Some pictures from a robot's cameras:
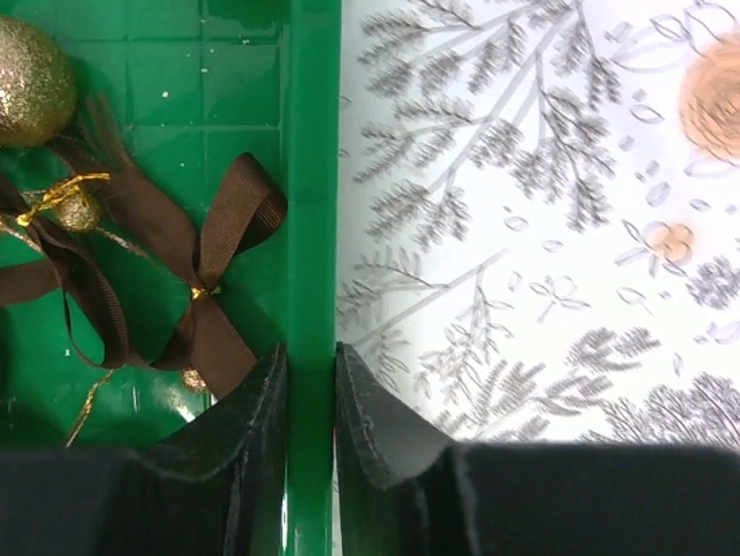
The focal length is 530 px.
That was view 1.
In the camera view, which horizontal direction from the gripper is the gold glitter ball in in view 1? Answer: left
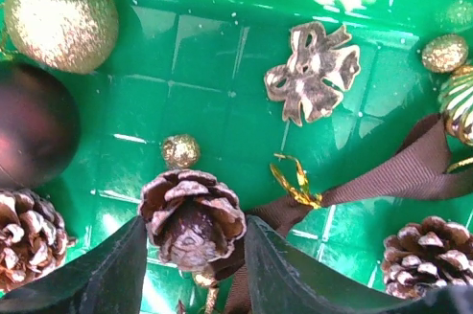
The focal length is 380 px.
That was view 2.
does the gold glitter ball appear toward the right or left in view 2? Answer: left
